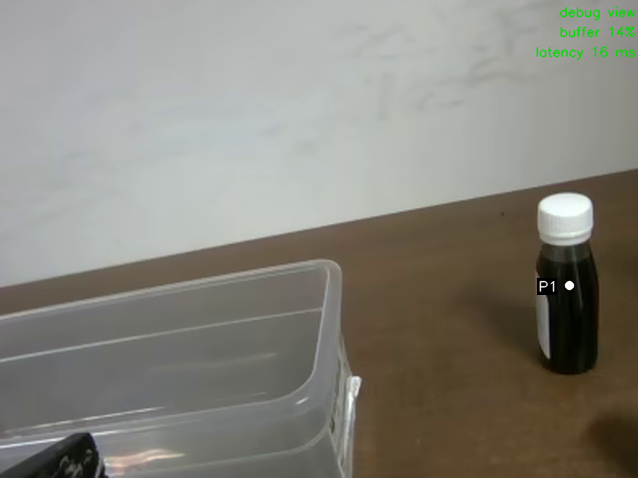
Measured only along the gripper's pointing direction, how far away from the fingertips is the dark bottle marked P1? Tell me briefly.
Around 20.7 cm to go.
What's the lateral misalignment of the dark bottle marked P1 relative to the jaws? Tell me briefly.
About 12.7 cm to the right.
